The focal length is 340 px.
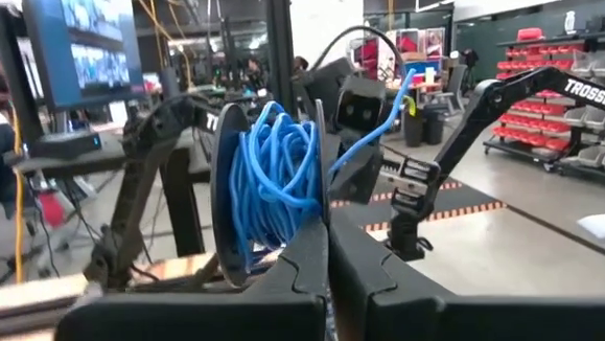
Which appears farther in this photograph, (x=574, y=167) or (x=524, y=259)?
(x=574, y=167)

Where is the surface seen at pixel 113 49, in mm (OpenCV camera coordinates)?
(-668, -426, 1172)

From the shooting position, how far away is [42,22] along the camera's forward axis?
792 millimetres

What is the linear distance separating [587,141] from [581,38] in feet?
2.912

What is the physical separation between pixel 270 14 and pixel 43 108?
2.595ft

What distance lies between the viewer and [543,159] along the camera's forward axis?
3222mm

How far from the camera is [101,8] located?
1121mm

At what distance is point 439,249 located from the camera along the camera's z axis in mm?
2193

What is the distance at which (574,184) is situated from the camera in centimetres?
295.7

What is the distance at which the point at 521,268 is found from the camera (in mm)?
1936

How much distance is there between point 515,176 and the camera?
3.252 meters

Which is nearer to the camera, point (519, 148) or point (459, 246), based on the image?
point (459, 246)

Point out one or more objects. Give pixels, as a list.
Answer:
- blue cord [271,183]

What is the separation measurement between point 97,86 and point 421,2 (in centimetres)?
538.5

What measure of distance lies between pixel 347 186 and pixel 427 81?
15.549 feet

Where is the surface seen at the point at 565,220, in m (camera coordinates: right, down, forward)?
(1.838, 0.347, 2.381)

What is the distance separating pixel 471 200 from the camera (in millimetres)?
2819
